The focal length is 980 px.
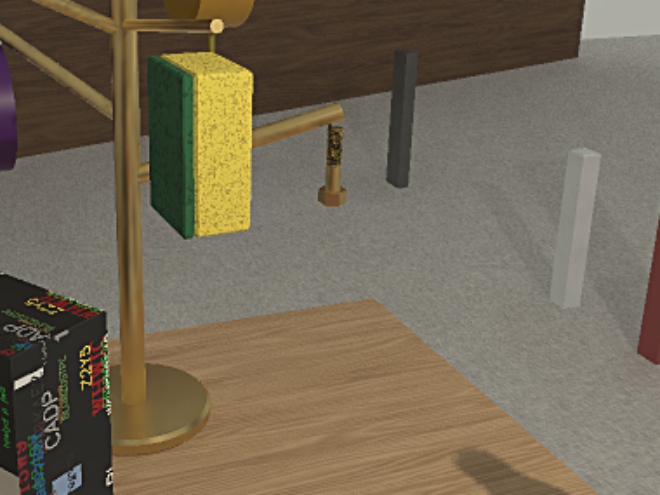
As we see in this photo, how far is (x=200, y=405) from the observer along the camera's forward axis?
0.769 metres

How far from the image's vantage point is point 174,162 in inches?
19.82

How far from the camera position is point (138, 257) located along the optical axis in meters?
0.721

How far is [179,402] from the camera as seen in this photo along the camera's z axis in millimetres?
772

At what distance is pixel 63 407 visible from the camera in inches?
17.92

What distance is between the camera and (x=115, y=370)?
812 mm

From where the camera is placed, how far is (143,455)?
2.384 ft

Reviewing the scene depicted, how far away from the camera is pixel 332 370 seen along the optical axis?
2.822ft
